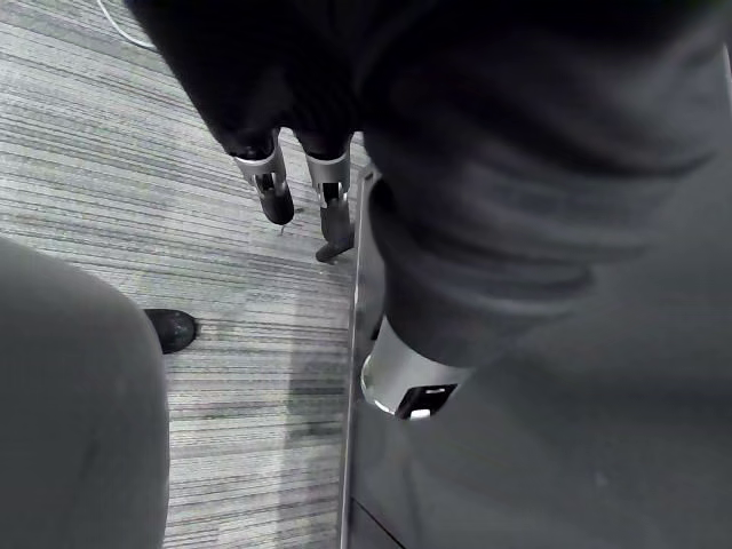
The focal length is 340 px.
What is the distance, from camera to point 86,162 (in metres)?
0.481

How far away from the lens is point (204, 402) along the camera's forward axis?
20.76 inches

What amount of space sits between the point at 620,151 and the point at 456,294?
36mm

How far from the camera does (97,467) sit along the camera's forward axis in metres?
0.115

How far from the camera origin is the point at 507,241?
0.207 feet

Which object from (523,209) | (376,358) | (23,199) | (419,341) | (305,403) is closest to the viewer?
(523,209)

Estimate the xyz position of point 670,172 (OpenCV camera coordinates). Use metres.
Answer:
(0.044, -0.017, 0.052)

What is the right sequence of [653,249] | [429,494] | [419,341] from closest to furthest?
[419,341], [653,249], [429,494]

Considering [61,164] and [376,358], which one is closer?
[376,358]

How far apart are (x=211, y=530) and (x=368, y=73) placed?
0.656m

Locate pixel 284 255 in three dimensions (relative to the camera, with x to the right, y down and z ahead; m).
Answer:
(-0.160, -0.053, 0.605)

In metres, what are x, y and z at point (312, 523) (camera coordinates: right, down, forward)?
(-0.107, 0.403, 0.593)

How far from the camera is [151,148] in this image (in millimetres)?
520

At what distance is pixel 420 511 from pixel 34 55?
73.3 centimetres

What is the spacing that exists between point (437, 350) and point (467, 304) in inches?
0.77

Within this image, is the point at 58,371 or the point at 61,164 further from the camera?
the point at 61,164

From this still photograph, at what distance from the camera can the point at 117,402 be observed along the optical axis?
0.423 feet

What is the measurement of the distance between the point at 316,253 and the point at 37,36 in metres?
0.487

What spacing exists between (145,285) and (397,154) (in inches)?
21.72

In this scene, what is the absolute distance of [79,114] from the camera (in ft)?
1.580

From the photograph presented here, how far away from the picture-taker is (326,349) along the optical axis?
2.066 ft

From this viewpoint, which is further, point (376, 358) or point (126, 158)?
point (126, 158)

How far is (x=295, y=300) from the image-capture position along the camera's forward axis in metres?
0.609
